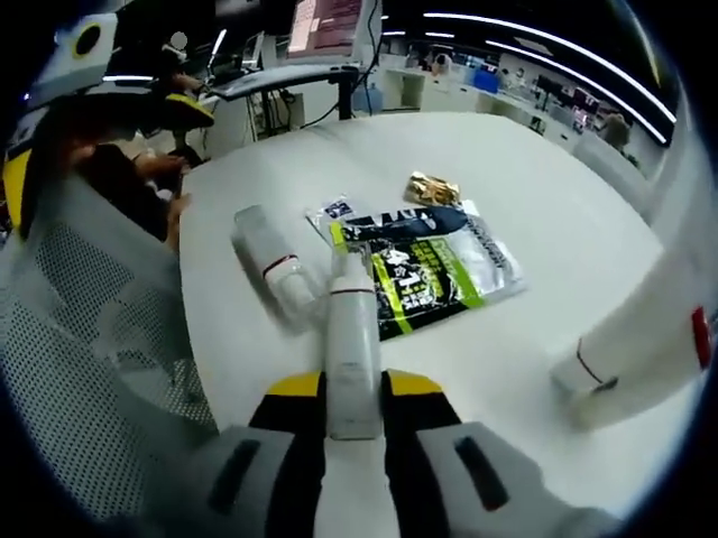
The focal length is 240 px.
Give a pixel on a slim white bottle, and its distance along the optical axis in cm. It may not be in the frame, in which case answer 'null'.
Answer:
(350, 336), 12 cm
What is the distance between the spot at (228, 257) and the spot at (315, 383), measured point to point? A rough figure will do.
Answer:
~16 cm
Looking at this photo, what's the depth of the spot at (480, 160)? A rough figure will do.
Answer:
~33 cm
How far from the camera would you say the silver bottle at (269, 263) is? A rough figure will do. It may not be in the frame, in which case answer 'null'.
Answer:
~15 cm
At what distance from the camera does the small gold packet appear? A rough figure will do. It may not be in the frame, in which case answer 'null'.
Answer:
~26 cm
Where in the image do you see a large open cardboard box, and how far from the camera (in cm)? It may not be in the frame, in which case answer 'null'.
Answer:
null
